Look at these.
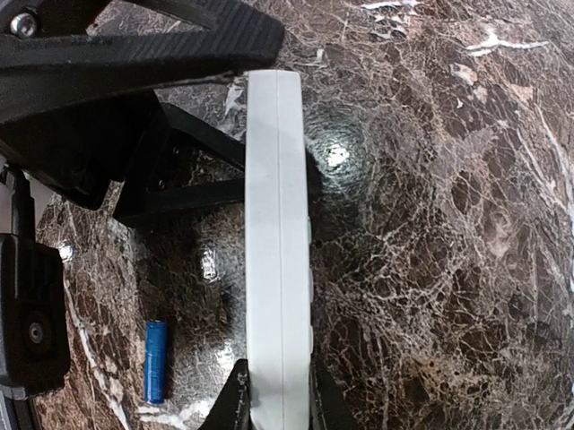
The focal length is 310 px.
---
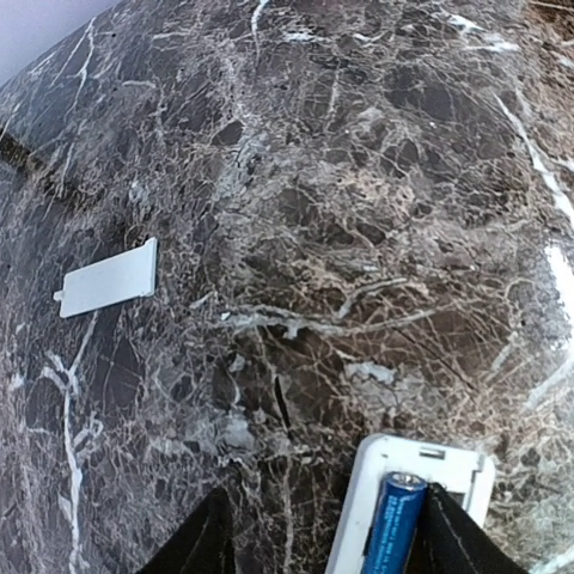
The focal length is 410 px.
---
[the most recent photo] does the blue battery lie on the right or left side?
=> right
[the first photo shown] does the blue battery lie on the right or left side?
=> left
